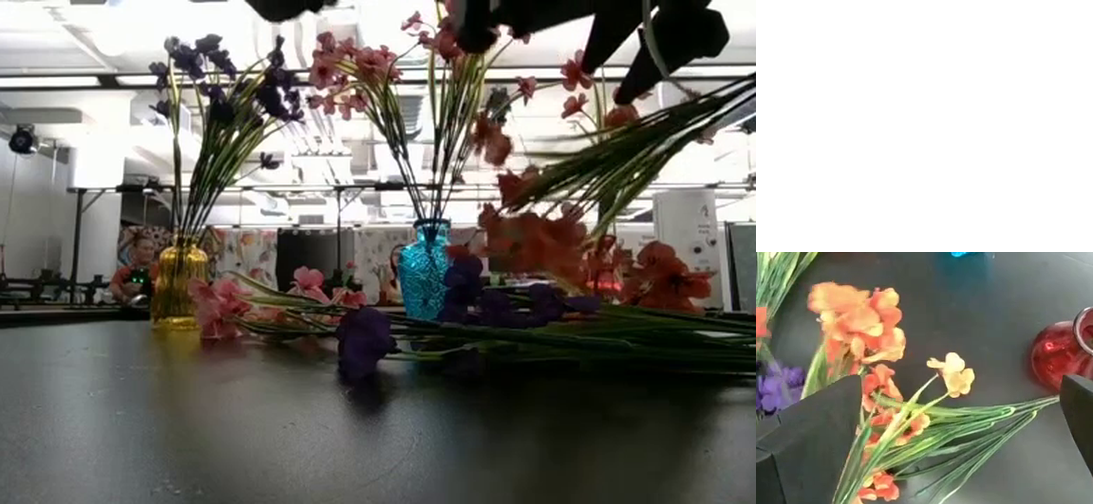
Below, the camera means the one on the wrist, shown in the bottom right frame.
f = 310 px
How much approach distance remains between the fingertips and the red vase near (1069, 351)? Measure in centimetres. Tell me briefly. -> The axial distance from the jaws to the red vase near (1069, 351) is 16 centimetres.
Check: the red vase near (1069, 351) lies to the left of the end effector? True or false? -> False
